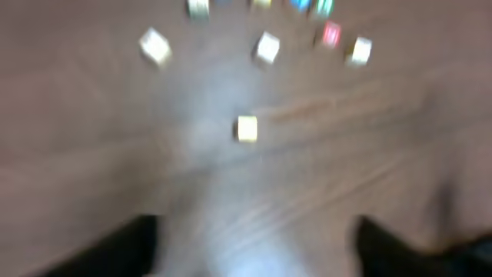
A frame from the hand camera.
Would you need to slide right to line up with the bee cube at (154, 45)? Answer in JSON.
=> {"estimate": false}
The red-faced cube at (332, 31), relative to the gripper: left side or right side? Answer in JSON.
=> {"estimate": "right"}
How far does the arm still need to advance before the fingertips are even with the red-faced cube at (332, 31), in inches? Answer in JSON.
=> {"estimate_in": 15.6}
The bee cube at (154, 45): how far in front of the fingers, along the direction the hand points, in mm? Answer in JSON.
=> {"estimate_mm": 313}
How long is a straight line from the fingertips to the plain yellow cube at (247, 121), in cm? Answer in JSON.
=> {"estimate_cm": 30.3}
